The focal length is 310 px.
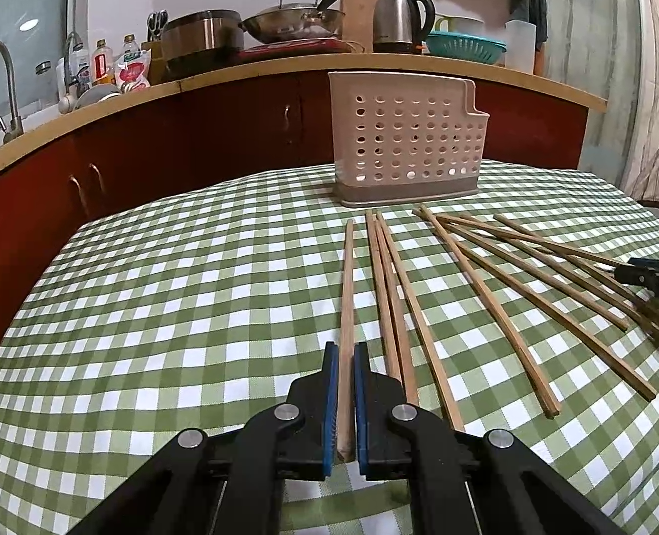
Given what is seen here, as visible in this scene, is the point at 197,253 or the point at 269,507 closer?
the point at 269,507

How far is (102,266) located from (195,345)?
0.195 meters

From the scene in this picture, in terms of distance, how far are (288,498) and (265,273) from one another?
17.2cm

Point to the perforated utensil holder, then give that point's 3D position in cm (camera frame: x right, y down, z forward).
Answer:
(407, 143), at (8.1, -13.1, 30.1)

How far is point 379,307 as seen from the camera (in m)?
0.207

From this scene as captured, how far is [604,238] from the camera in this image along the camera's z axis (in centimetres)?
27.0

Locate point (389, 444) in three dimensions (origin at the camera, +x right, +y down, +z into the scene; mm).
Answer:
(14, 42, 64)

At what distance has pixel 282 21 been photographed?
69.2 cm

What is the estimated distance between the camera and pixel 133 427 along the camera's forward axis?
133mm

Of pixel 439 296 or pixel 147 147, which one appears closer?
pixel 439 296

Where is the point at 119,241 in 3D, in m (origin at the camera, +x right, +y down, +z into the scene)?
(-0.263, -0.033, 0.321)

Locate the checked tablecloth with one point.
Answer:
(146, 304)

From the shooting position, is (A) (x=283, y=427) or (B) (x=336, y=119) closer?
(A) (x=283, y=427)

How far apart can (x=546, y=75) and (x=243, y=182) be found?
1.586m

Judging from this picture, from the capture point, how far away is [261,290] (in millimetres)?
231

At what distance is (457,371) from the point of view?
159mm

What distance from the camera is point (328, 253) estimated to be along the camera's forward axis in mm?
264

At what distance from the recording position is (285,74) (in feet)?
2.108

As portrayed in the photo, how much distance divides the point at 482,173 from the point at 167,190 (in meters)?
0.754
